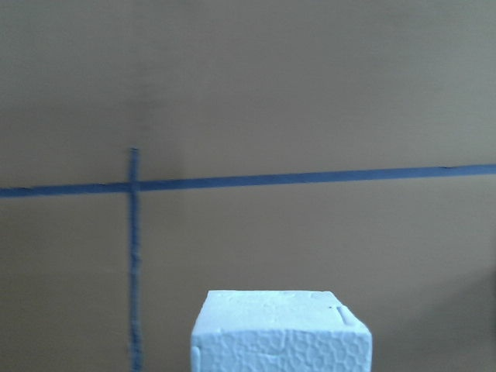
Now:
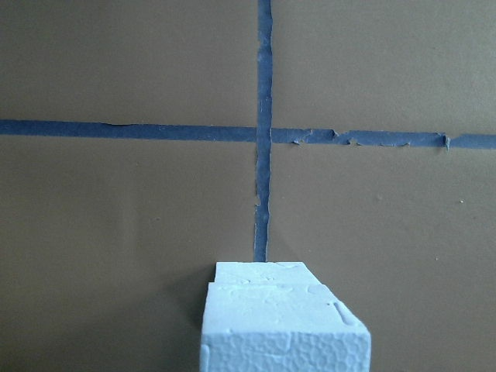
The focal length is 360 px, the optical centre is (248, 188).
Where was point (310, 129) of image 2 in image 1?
out of view
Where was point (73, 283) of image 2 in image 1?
[425, 278]
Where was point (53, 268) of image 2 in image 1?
[412, 268]
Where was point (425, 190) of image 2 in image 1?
out of view
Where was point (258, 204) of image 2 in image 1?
out of view
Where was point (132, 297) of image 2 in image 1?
[466, 285]
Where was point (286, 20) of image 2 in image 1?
out of view
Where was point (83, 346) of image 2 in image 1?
[433, 322]
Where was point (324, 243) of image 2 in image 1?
out of view
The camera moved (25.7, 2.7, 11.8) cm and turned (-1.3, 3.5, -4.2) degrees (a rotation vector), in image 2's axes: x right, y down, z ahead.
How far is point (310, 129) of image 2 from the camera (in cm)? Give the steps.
Same point in image 1: out of view, so can't triangulate
Depth: about 24.2 cm
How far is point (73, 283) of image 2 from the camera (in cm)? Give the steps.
Same point in image 1: (425, 278)
Lens distortion: small
With the camera's turn undone = (425, 278) rotated by (1.3, -3.5, 4.2) degrees = (391, 279)
Shift in x = 391 - 73 = 318 px
Pixels from centre = 391 - 248 = 143 px
Depth = (focal length * move right - pixels from centre * move ahead) / shift = (360 * 25.7 - 143 * 11.8) / 318 = (9252 - 1687.4) / 318 = 7564.6 / 318 = 23.8 cm
